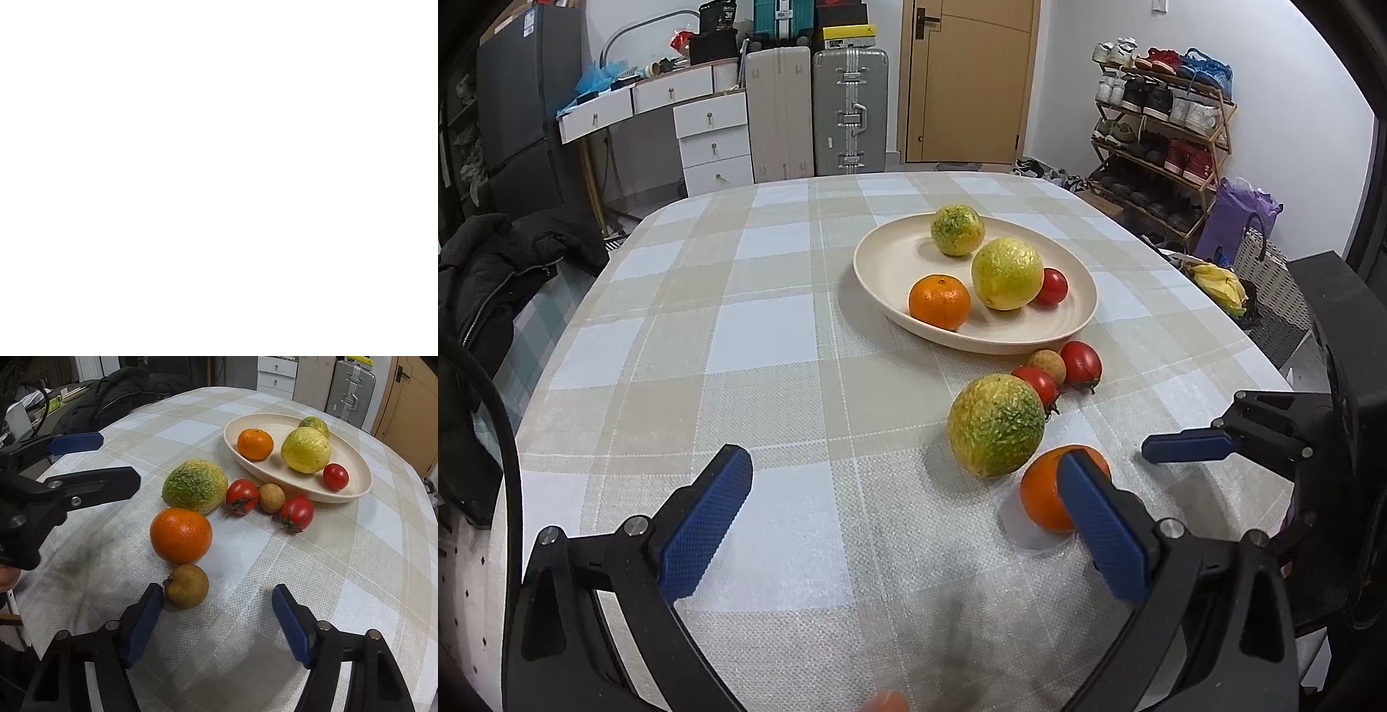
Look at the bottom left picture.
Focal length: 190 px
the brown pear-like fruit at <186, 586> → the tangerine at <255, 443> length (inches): 6.4
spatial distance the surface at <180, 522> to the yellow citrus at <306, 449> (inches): 5.7
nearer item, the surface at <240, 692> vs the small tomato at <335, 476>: surface at <240, 692>
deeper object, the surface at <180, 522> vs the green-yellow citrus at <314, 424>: green-yellow citrus at <314, 424>
